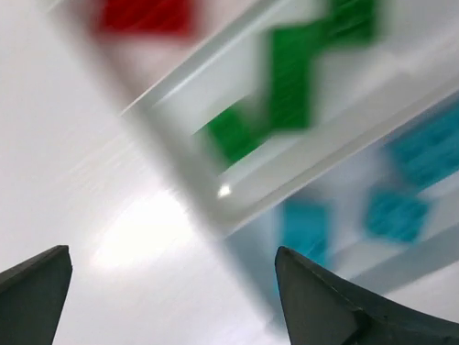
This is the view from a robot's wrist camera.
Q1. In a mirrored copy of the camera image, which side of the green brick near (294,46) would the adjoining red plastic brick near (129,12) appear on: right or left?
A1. right

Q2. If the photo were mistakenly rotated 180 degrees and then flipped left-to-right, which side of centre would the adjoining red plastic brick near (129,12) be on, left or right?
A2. left

